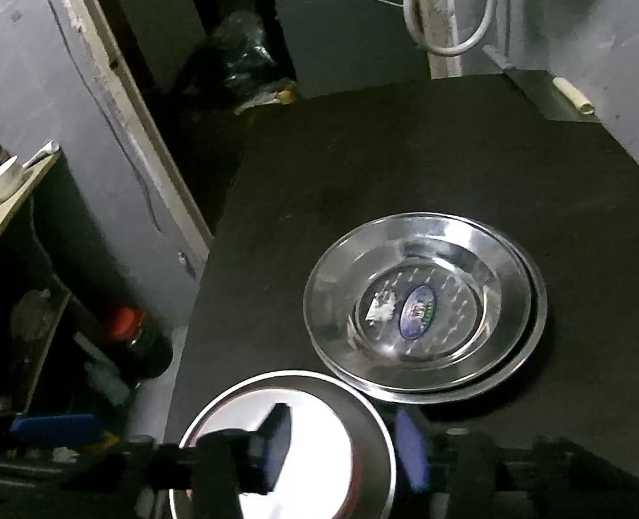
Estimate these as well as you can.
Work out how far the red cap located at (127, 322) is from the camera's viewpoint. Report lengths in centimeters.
121.9
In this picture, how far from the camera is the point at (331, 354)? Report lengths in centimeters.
26.4
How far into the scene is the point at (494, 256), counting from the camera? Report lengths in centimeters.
29.5
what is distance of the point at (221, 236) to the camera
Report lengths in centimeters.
44.4
